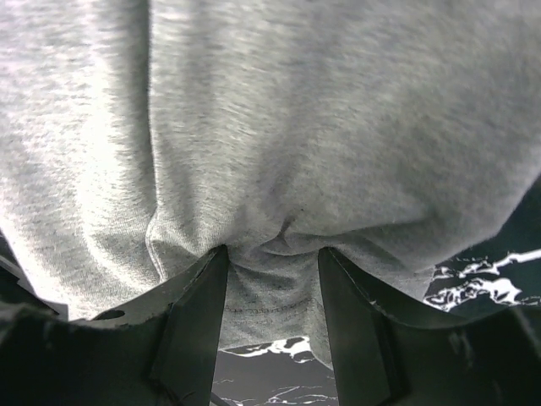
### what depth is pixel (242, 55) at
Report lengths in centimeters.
Its depth is about 9.4cm.

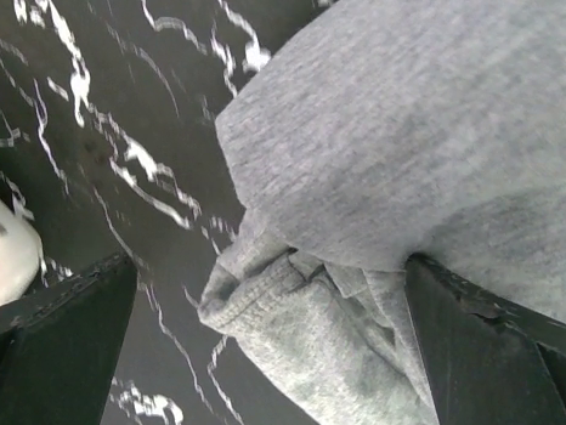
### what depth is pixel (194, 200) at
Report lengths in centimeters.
Its depth is about 18.8cm.

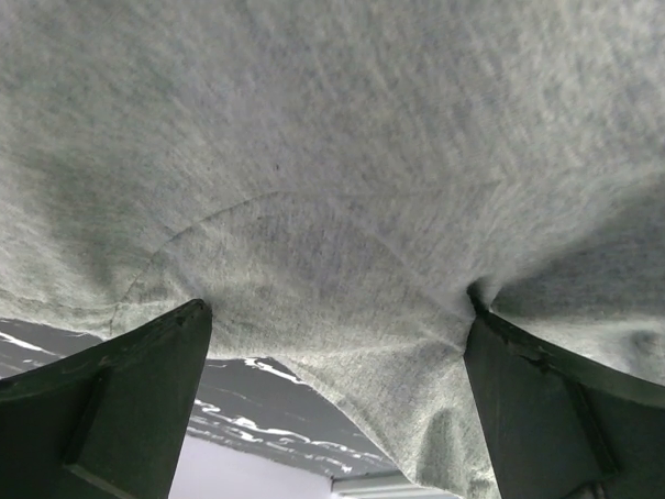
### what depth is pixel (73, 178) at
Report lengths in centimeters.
Its depth is about 10.3cm.

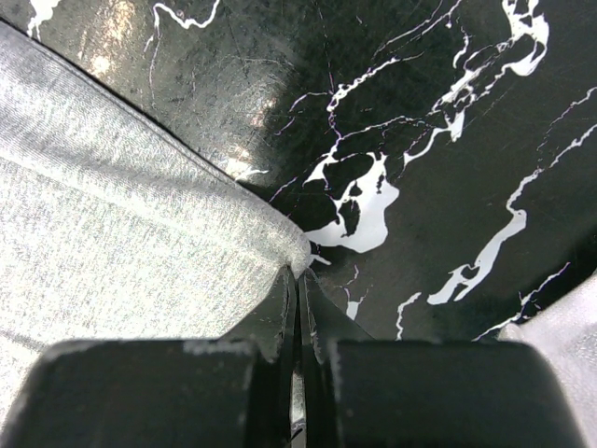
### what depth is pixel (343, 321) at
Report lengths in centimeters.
Its depth is about 8.9cm.

